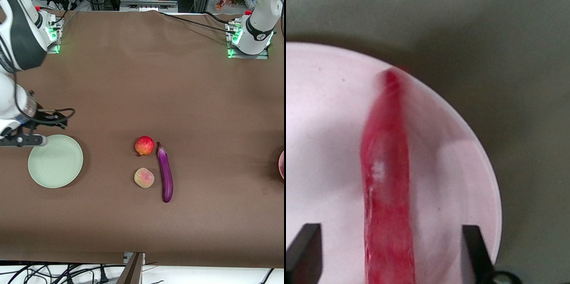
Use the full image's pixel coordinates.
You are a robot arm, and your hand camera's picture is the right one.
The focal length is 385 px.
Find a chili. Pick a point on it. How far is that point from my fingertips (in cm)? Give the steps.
Where the fingertips would meet: at (391, 243), depth ≈ 16.4 cm
Chili: at (384, 193), depth ≈ 17.9 cm
Forward = object depth - fingertip depth = 17.9 - 16.4 = 1.5 cm
Right of the fingertips ≈ -0.4 cm
Down from the fingertips ≈ -1.8 cm
Straight-line distance = √(forward² + right² + down²) = √(1.5² + (-0.4)² + (-1.8)²) = 2.4 cm
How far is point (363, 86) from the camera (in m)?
0.183
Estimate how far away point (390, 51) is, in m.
0.188
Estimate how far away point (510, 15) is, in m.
0.186
